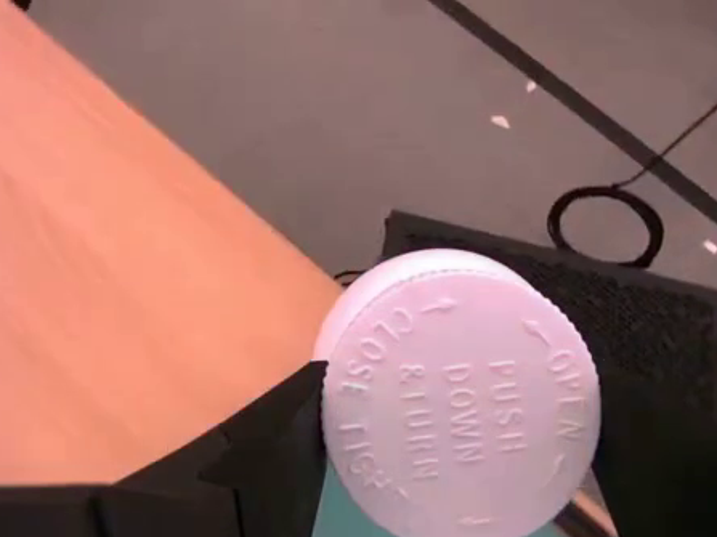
[request] Check the distance from my fingertips to the white cap. (Unit: centimeters)
[reply] 1.3 centimetres.
